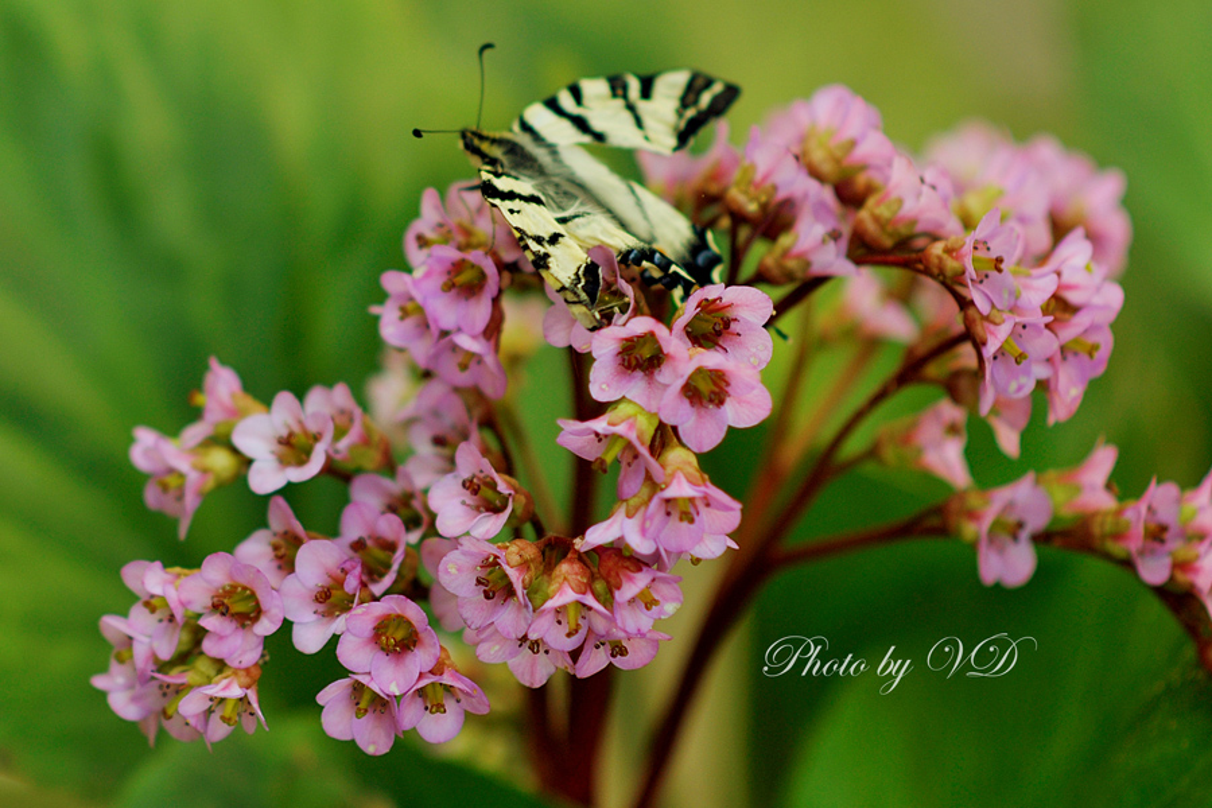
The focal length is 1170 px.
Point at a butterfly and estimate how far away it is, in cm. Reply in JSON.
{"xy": [598, 194], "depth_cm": 22.3}
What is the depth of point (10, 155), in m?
0.31
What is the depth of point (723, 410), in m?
0.20
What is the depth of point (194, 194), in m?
0.33
